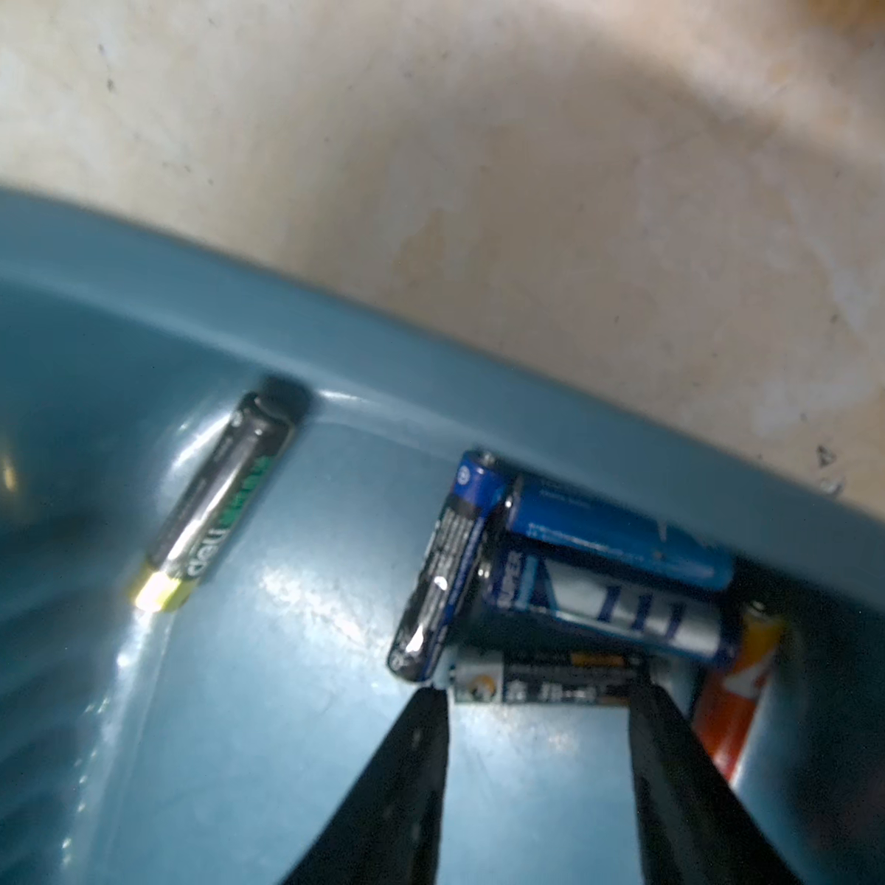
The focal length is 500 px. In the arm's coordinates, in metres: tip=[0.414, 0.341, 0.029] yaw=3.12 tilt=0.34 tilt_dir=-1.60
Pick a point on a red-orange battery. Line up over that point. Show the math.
Red-orange battery: pixel (730, 695)
Going straight down, the gripper lands at: (538, 701)
Gap right in the picture ~ 0.037 m
Gap up in the picture ~ 0.004 m
Picture right, in the arm's axes = (cos(yaw), sin(yaw)) = (cos(3.12), sin(3.12)) = (-1.000, 0.022)
Picture up, in the arm's axes = (-sin(yaw), cos(yaw)) = (-0.022, -1.000)
Move = gap right * picture right + gap up * picture up = 0.037 * (-1.000, 0.022) + 0.004 * (-0.022, -1.000) = (-0.037, -0.003) m
New position = tip + move = (0.414, 0.341) + (-0.037, -0.003) = (0.377, 0.338) m
Distance to move = sqrt((-0.037)**2 + (-0.003)**2) = 0.037 m
Lined up before the move (within 0.02 m)? 0.037 >= 0.02, so no
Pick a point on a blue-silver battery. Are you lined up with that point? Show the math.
Blue-silver battery: pixel (563, 518)
Going straight down, the gripper lands at: (538, 701)
Gap right in the picture ~ 0.003 m
Gap up in the picture ~ 0.038 m
Picture right, in the arm's axes = (cos(yaw), sin(yaw)) = (cos(3.12), sin(3.12)) = (-1.000, 0.022)
Picture up, in the arm's axes = (-sin(yaw), cos(yaw)) = (-0.022, -1.000)
Move = gap right * picture right + gap up * picture up = 0.003 * (-1.000, 0.022) + 0.038 * (-0.022, -1.000) = (-0.004, -0.038) m
New position = tip + move = (0.414, 0.341) + (-0.004, -0.038) = (0.410, 0.303) m
Distance to move = sqrt((-0.004)**2 + (-0.038)**2) = 0.038 m
Lined up (within 0.02 m)? 0.038 >= 0.02, so no
